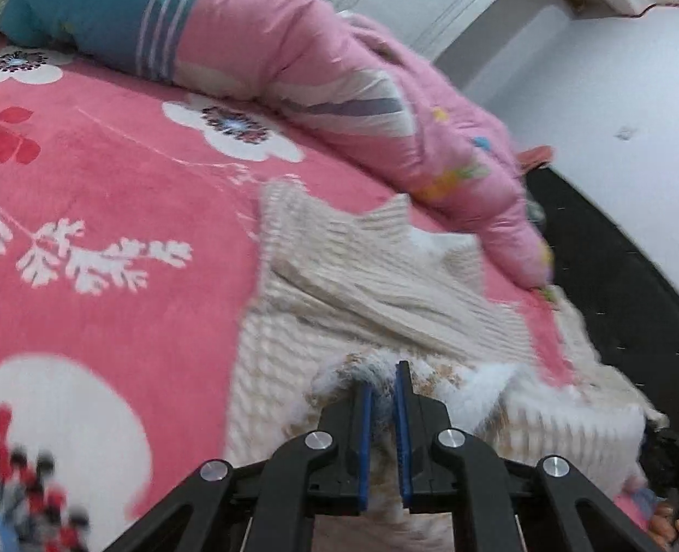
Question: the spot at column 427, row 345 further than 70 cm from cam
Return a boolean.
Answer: false

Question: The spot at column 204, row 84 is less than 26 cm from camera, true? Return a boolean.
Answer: false

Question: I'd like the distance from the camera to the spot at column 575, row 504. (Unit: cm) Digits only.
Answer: 4.6

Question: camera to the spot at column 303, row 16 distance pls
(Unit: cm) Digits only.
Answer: 48.1

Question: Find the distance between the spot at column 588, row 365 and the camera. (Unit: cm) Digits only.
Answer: 63.5

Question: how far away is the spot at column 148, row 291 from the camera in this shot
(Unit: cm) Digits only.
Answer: 20.9

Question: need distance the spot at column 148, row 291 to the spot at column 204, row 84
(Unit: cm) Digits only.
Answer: 50.0

